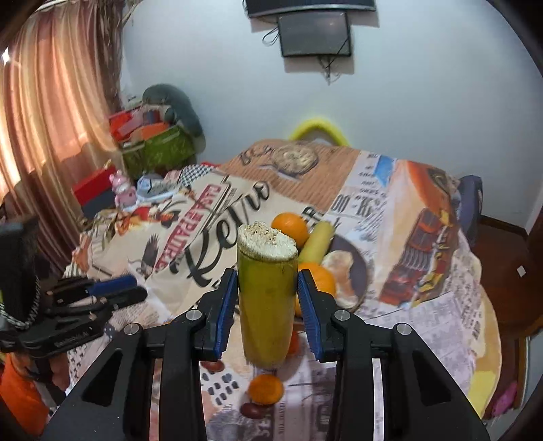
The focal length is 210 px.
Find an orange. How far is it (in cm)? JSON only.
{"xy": [289, 224], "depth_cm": 32.0}
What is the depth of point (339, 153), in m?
0.558
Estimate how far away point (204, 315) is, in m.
0.077
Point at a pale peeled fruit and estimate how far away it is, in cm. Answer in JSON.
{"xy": [338, 262], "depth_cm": 29.9}
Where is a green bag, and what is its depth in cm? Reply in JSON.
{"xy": [168, 150], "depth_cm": 135.6}
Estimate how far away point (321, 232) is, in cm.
32.9
